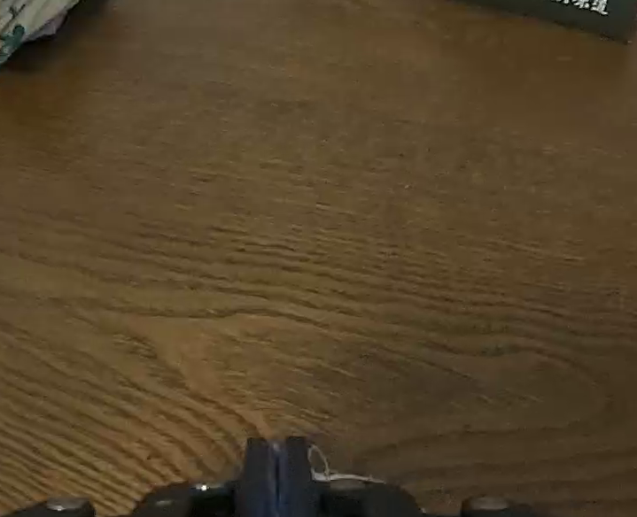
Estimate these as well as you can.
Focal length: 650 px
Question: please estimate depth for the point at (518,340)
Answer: 18.9 centimeters

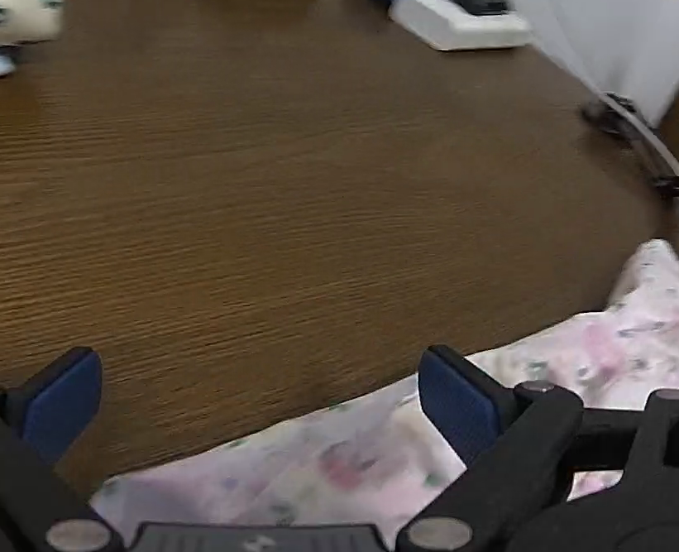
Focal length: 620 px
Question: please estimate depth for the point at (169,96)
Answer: 29.9 centimeters

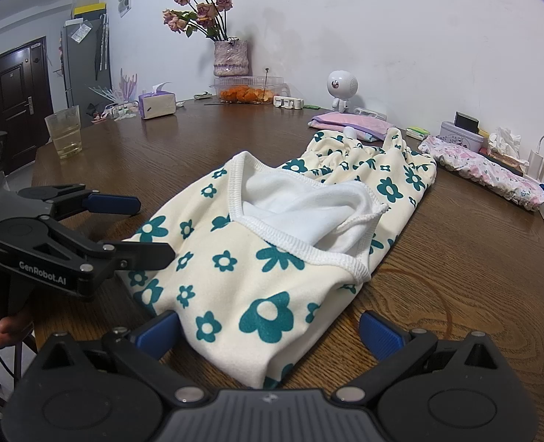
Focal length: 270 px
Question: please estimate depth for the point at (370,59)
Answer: 60.4 centimeters

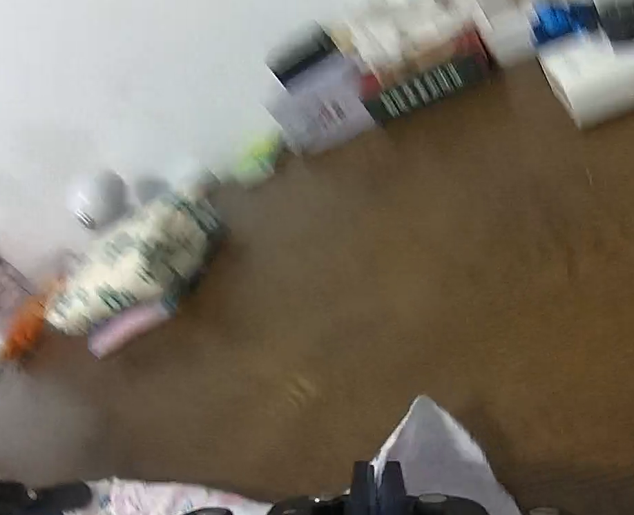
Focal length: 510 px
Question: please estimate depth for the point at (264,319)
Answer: 31.8 centimeters

